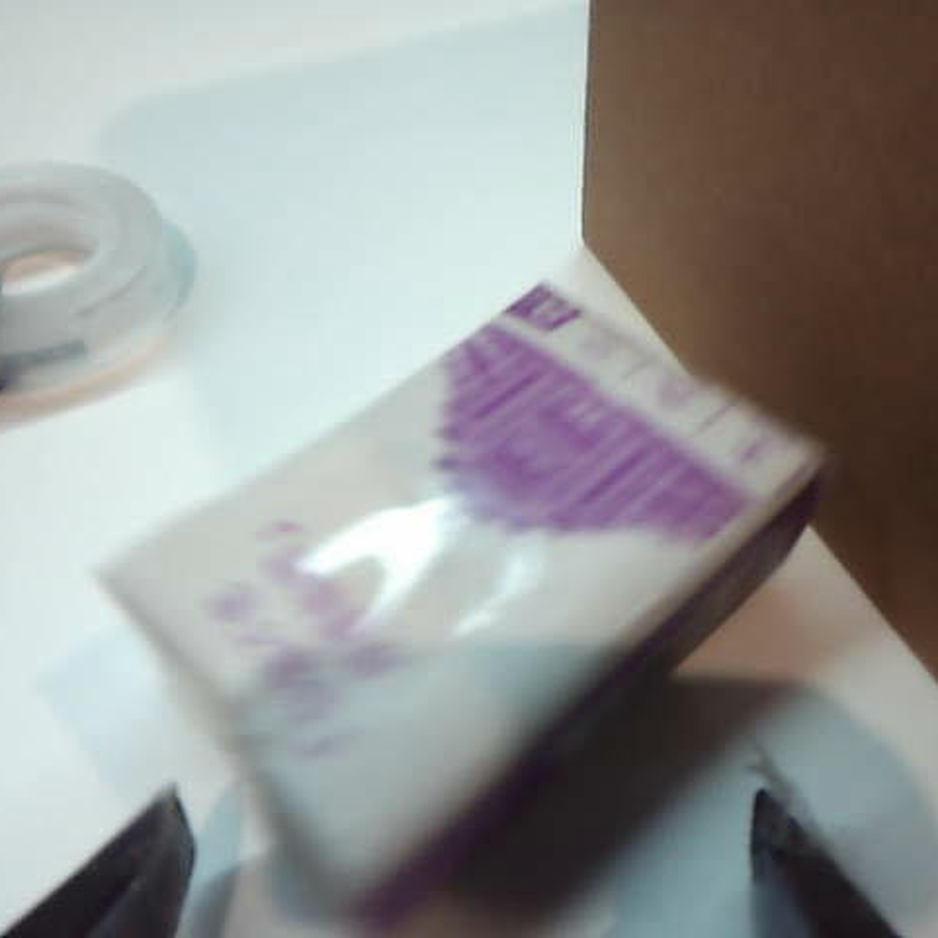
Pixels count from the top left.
gripper advance to level with the cardboard box at pixel x=849, y=294 (cm)	4.9
the cardboard box at pixel x=849, y=294 L-R distance from jaws (cm)	right by 4.7
the cardboard box at pixel x=849, y=294 vertical misalignment, end effector frame (cm)	up by 4.3
